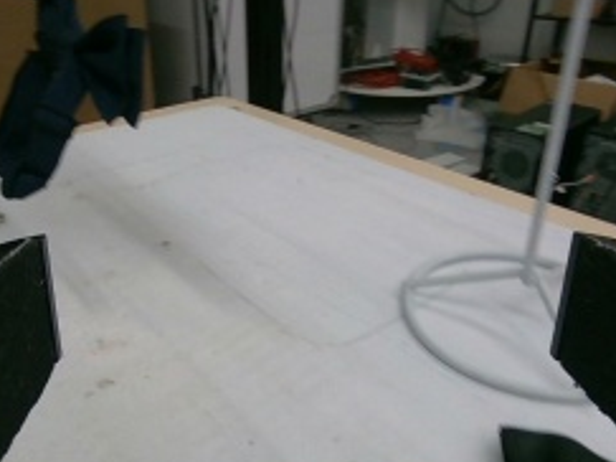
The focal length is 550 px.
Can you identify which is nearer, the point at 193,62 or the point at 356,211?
the point at 356,211

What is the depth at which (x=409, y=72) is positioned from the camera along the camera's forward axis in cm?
300.2

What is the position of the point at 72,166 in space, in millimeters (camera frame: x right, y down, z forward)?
(-239, -66, 536)

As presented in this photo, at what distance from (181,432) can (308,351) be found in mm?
83

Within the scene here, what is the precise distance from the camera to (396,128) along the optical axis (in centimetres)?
284.2

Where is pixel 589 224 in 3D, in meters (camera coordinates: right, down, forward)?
(0.231, -0.005, 0.484)

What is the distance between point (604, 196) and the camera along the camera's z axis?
1688 mm

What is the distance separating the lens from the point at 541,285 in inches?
12.44

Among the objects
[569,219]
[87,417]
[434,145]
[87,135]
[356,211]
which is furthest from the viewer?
[434,145]

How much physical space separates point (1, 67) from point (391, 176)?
170.2 cm

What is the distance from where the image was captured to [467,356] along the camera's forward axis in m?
0.300

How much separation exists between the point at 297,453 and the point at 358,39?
125.44 inches

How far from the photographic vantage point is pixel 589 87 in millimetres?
2339

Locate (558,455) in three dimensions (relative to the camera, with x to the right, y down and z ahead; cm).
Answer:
(9.9, 9.0, 23.0)

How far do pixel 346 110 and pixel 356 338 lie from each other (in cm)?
288.0

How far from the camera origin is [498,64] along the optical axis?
3286 mm

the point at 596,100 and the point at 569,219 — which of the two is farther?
the point at 596,100

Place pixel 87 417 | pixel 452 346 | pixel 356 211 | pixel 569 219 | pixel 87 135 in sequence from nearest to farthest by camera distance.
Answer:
1. pixel 87 417
2. pixel 452 346
3. pixel 356 211
4. pixel 569 219
5. pixel 87 135

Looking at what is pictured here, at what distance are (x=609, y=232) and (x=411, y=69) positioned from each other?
8.808 ft

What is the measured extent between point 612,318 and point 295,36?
262.1cm

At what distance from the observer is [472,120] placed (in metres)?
2.685

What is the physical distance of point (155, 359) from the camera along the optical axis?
0.289m
